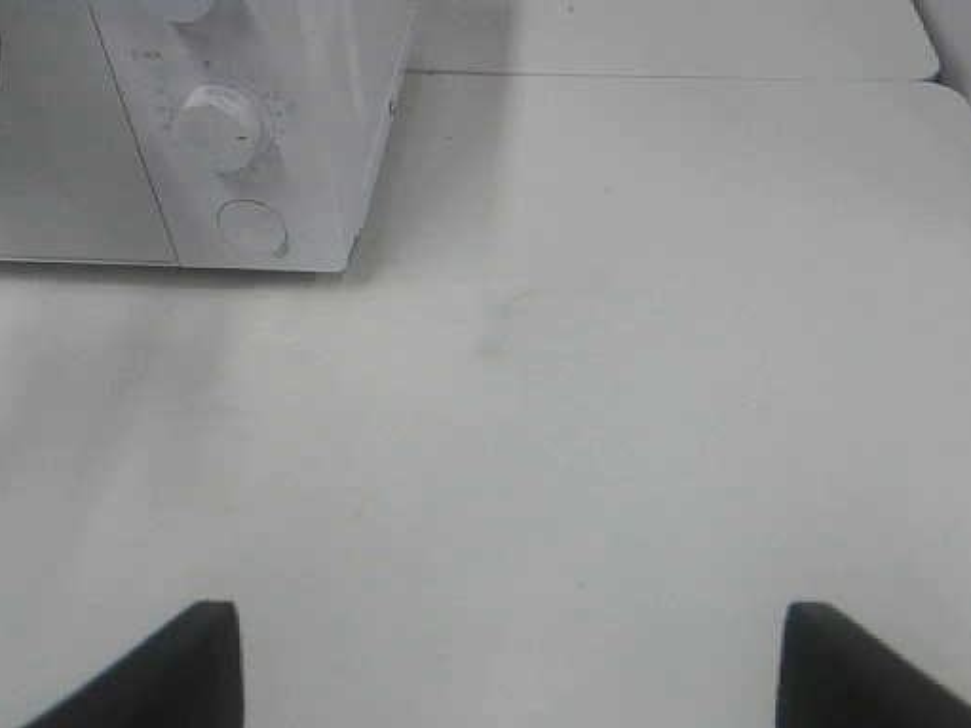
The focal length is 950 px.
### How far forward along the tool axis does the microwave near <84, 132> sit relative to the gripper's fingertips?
0.390 metres.

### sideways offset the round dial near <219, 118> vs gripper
0.127 metres to the left.

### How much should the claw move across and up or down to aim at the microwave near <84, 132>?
0.201 metres to the left and 0.037 metres up.

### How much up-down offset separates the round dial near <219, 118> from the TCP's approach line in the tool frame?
0.045 metres up.

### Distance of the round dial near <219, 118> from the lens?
0.439 metres.

